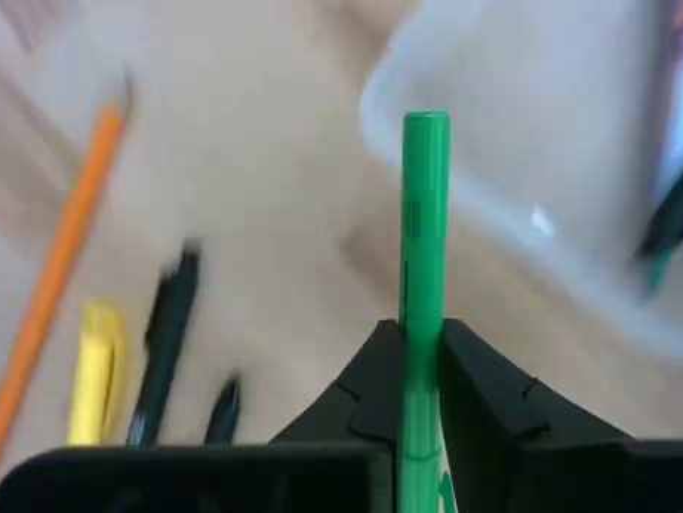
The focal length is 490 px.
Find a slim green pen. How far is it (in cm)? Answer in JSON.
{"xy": [424, 125], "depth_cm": 9.3}
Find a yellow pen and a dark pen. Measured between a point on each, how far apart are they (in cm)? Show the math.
Yellow pen: pixel (101, 363), depth ~ 17.3 cm
Dark pen: pixel (168, 325), depth ~ 17.3 cm
Difference in the image plane ~ 2.8 cm
Depth difference = 17.3 - 17.3 = 0.0 cm
Total distance = sqrt(difference in the image plane**2 + depth difference**2) = sqrt(2.8**2 + 0.0**2) = 2.8 cm
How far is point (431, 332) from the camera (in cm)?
10.0
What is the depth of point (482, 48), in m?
0.170
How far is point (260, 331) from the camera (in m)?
0.179
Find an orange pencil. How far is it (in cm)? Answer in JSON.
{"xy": [111, 119], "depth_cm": 17.5}
